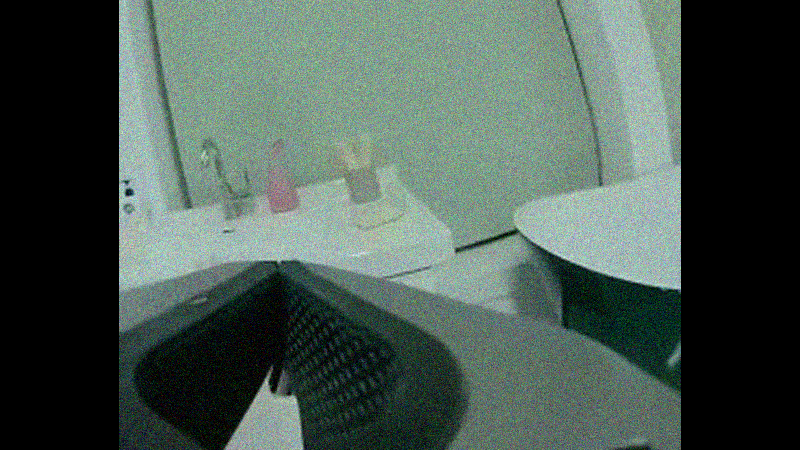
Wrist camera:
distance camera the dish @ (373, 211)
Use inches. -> 32.2
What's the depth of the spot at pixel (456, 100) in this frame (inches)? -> 44.1
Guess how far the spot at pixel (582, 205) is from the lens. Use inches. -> 42.4
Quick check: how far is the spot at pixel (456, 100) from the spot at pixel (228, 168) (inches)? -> 33.9
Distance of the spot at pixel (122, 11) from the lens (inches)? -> 27.8
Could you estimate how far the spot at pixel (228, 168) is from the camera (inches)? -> 42.9
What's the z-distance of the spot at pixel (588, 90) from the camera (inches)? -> 45.7
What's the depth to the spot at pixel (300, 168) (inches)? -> 44.2
